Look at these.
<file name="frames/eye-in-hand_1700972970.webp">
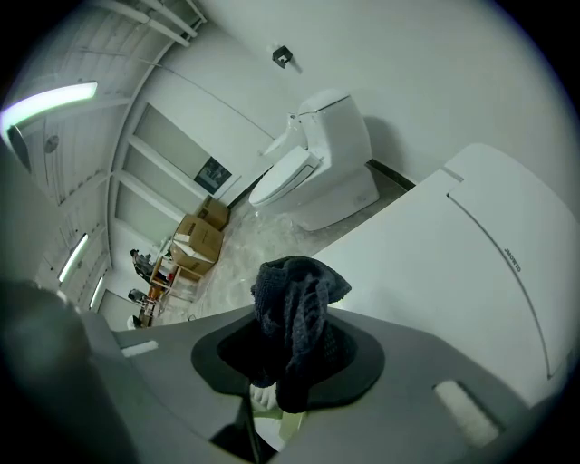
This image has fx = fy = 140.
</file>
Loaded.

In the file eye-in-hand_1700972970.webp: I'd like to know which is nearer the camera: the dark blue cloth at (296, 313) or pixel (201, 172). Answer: The dark blue cloth at (296, 313)
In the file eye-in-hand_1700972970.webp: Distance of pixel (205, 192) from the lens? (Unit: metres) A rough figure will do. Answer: About 2.6 m
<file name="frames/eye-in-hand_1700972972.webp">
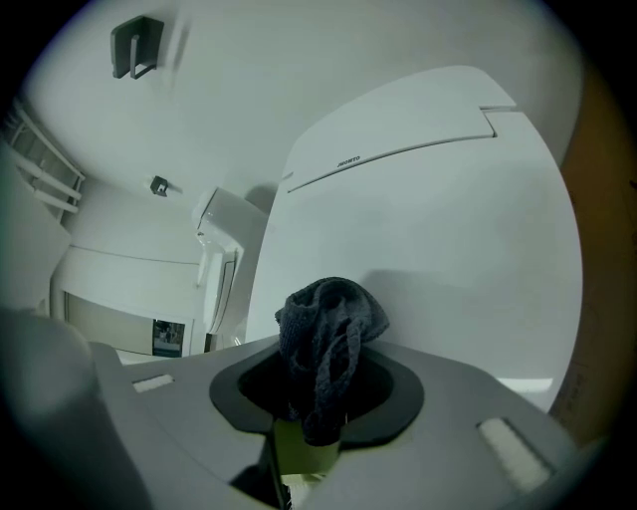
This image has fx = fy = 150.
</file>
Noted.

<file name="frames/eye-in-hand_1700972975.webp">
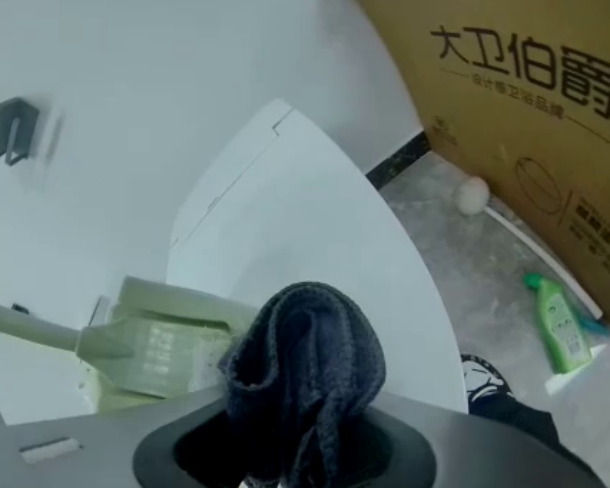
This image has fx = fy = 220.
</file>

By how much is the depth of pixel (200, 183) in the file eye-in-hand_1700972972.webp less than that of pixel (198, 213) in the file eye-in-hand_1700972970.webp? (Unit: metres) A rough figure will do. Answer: 1.2 m
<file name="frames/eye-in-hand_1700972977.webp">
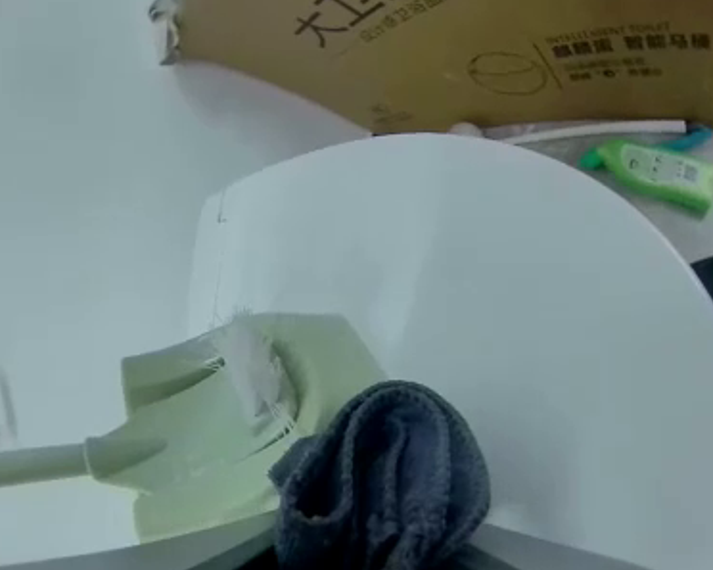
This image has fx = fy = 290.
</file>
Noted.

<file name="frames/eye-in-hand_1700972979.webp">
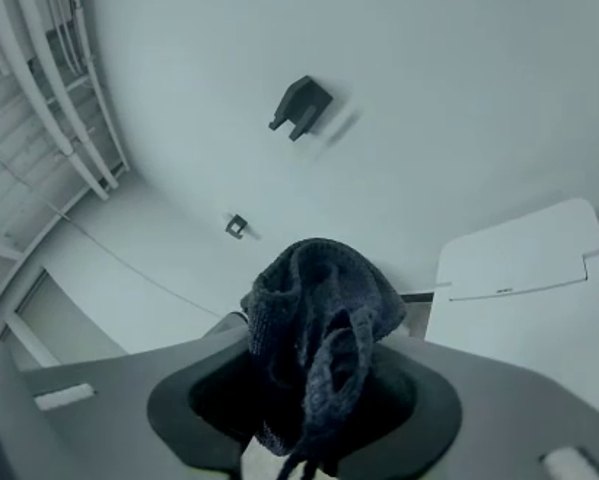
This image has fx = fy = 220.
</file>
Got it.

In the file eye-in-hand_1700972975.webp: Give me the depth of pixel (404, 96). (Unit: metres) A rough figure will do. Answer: About 0.6 m
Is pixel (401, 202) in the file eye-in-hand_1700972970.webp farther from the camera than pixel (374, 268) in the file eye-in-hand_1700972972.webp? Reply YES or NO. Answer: YES
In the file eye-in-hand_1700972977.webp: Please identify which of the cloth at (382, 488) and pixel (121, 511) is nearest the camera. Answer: The cloth at (382, 488)
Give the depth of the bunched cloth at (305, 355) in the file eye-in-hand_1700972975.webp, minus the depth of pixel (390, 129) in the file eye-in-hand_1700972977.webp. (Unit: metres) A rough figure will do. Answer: -0.7 m
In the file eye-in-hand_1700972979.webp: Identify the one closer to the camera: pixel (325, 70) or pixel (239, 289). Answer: Pixel (325, 70)
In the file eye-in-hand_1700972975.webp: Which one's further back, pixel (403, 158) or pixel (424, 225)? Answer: Pixel (403, 158)
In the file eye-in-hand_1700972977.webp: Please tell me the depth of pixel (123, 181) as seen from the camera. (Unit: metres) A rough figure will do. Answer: About 0.5 m
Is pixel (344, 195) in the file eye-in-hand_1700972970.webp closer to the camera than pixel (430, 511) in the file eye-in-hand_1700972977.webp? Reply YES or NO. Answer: NO
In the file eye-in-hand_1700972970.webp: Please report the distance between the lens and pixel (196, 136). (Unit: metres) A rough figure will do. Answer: About 1.7 m
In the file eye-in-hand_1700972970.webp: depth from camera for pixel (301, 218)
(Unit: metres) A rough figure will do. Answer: About 0.9 m
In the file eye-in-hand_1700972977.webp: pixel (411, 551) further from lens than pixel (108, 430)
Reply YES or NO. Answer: NO
